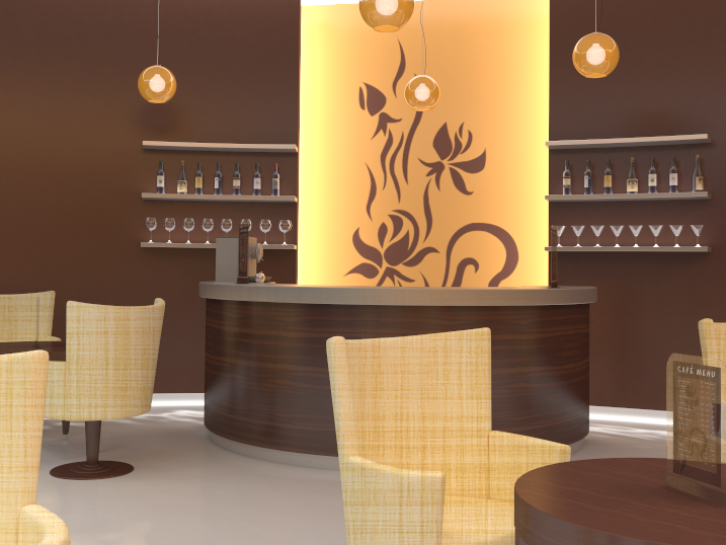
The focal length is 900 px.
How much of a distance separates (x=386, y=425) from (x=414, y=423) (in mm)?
113

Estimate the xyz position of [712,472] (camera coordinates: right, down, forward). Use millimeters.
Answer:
(818, 468, 2133)

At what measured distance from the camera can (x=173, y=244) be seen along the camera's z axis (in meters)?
7.65

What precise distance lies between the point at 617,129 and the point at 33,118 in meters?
4.90

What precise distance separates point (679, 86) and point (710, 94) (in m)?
0.24

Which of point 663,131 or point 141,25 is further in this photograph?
point 141,25

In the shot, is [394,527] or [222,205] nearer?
[394,527]

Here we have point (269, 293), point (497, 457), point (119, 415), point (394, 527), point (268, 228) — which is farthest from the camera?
point (268, 228)

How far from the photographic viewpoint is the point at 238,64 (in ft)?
26.1

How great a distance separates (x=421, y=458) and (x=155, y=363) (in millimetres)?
2733

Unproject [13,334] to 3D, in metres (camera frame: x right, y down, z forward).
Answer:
(-2.65, 0.47, 6.79)

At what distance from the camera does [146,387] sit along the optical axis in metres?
5.25

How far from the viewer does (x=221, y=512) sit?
4492 millimetres

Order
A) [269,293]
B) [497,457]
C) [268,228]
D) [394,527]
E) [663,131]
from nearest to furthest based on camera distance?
[394,527], [497,457], [269,293], [663,131], [268,228]

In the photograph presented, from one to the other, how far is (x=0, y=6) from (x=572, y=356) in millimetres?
5428

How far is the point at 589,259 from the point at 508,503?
4.87 meters

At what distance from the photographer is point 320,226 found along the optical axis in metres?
8.74

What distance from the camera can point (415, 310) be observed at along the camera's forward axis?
5.35 metres

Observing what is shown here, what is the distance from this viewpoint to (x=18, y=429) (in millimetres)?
2048

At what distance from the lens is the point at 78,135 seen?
302 inches

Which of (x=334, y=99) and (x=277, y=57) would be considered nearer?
(x=277, y=57)

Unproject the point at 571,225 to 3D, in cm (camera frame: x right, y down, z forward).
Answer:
(175, -40, 755)

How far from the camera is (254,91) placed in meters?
7.97
